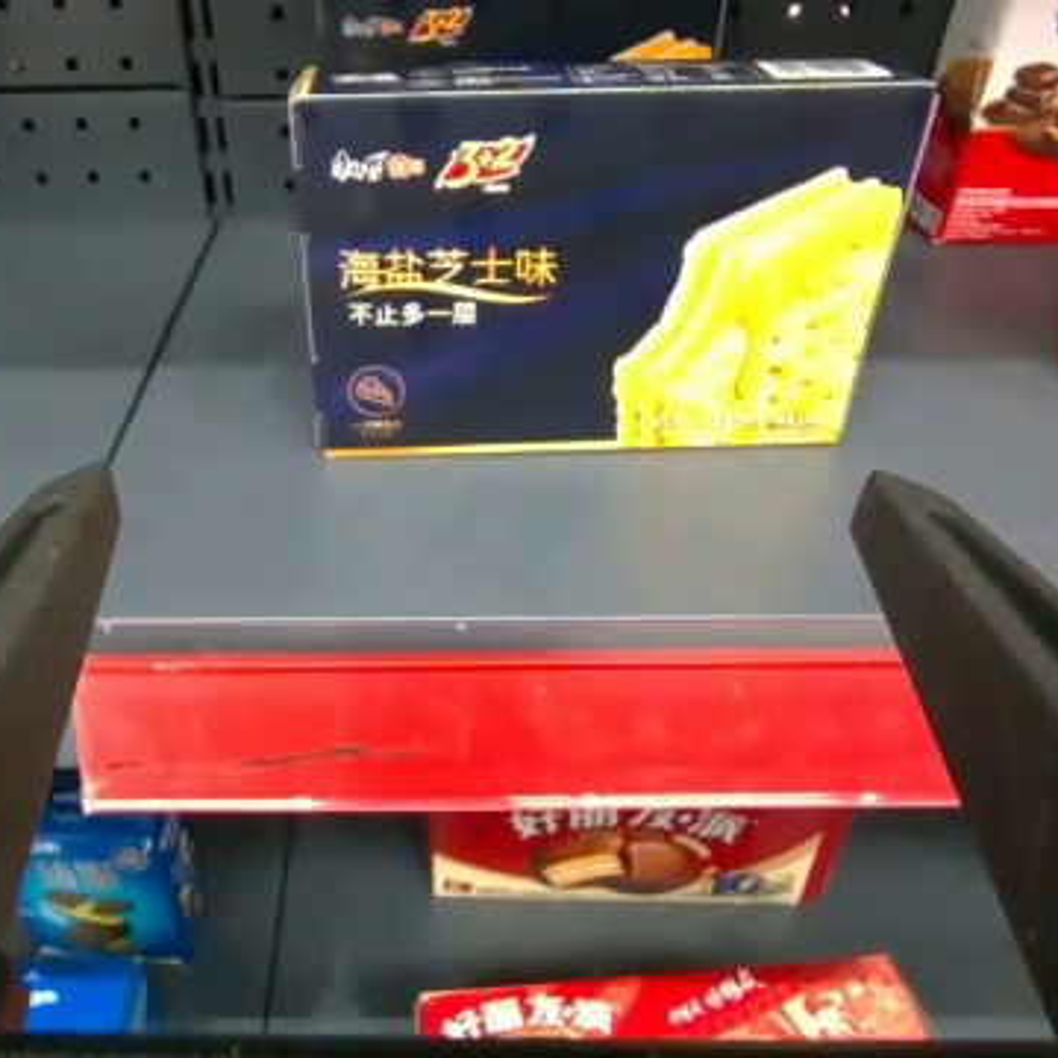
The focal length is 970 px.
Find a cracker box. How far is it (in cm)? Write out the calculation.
Pixel: (601, 230)
Edge pixels: (304, 264), (892, 250)
Size in pixels = √((892 − 304)² + (264 − 250)²) = 588 px
Real size ≈ 15.6 cm
Depth = focal length × real size / size in pixels = 970 × 15.6 / 588 = 25.7 cm
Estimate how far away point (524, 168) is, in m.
0.235
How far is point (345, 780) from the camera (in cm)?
23.2
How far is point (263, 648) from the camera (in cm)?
23.4
